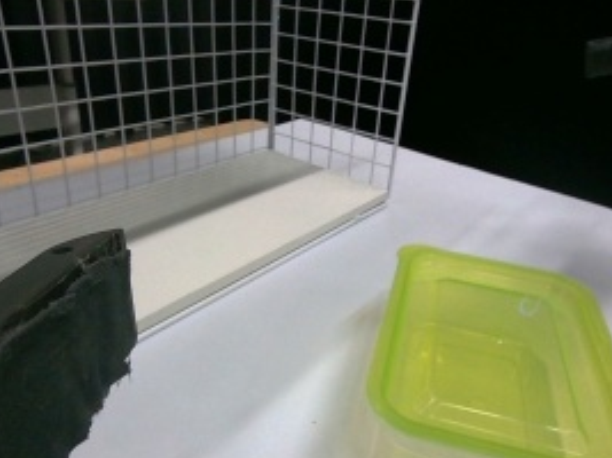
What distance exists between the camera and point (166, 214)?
398mm

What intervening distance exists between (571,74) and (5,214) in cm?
67.0

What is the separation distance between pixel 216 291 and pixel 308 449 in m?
0.129

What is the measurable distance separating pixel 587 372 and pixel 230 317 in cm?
20.0

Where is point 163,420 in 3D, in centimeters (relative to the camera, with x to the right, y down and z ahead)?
(-6.7, 9.1, 23.8)

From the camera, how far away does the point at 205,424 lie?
23.8cm

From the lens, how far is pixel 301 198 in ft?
1.466

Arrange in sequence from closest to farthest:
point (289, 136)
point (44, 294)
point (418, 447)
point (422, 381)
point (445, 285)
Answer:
point (44, 294) < point (418, 447) < point (422, 381) < point (445, 285) < point (289, 136)

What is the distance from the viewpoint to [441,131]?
0.779 metres

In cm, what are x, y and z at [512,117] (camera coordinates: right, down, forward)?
(30.1, -16.2, 71.1)

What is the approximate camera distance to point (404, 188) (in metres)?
0.522

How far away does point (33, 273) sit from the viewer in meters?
0.068

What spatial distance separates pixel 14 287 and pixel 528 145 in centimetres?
74.9

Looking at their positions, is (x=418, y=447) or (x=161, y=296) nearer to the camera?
(x=418, y=447)

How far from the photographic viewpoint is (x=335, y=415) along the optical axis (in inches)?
9.75

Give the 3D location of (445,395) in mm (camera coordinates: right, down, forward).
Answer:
(75, 89, 262)

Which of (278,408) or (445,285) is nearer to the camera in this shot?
(278,408)

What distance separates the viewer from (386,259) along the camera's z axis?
1.283ft

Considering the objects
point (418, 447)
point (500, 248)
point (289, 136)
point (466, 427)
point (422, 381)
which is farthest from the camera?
point (289, 136)

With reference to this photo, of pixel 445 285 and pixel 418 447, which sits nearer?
pixel 418 447

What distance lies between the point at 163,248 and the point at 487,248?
0.862ft

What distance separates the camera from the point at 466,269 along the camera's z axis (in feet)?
0.967

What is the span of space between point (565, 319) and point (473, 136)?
0.533 metres
